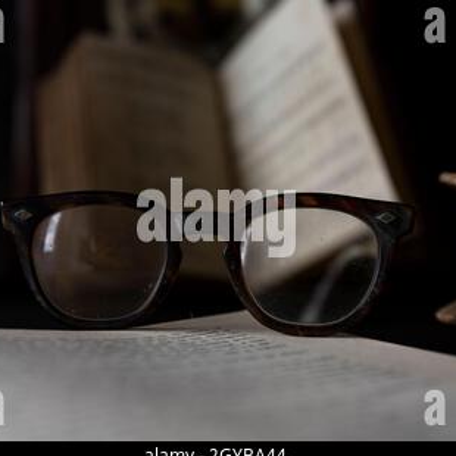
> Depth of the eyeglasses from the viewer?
41.7 cm
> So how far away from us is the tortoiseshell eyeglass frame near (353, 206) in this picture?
41.0 cm
